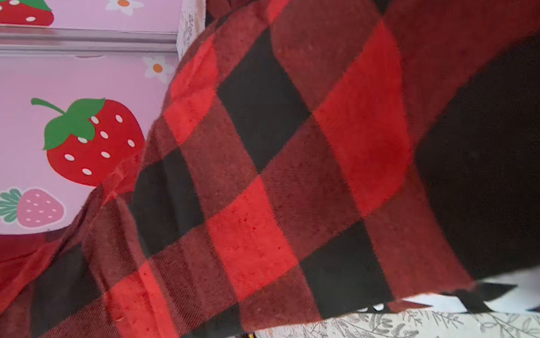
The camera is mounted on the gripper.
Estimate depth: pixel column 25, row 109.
665 mm
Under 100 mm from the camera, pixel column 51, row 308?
no
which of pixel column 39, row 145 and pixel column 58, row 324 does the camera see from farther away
pixel column 39, row 145
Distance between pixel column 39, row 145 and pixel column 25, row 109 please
66 mm
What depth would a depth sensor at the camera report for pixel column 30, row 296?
189 mm
